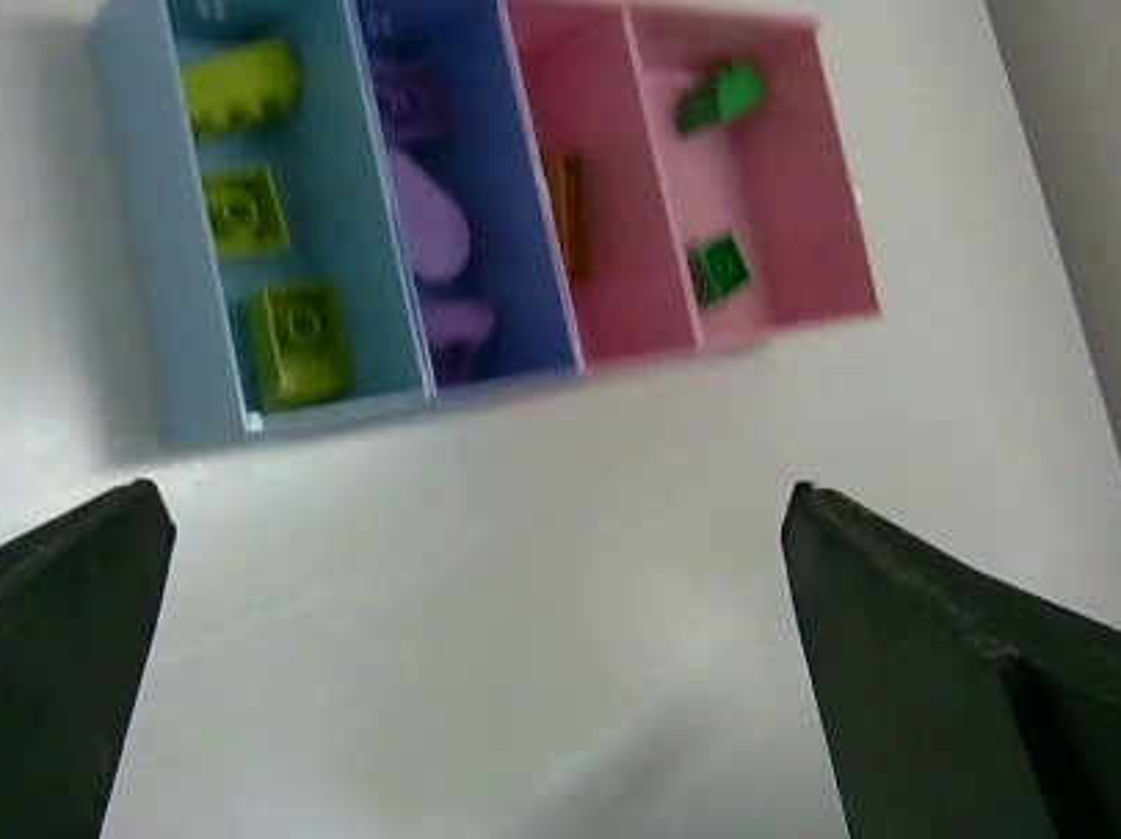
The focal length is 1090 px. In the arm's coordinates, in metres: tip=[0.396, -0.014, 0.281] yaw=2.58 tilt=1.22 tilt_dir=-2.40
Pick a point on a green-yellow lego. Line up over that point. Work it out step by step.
Green-yellow lego: at (244, 86)
Spot straight below the gripper: (34, 607)
Error right in the picture ≈ 0.047 m
Error up in the picture ≈ 0.190 m
Picture right, in the arm's axes = (cos(yaw), sin(yaw)) = (cos(2.58), sin(2.58)) = (-0.846, 0.533)
Picture up, in the arm's axes = (-sin(yaw), cos(yaw)) = (-0.533, -0.846)
Move = error right * picture right + error up * picture up = 0.047 * (-0.846, 0.533) + 0.190 * (-0.533, -0.846) = (-0.141, -0.136) m
Target = tip + move = (0.396, -0.014) + (-0.141, -0.136) = (0.255, -0.150) m
Distance to move = sqrt((-0.141)^2 + (-0.136)^2) = 0.196 m
Lined up already (within 0.02 m)? 0.196 >= 0.02, so no
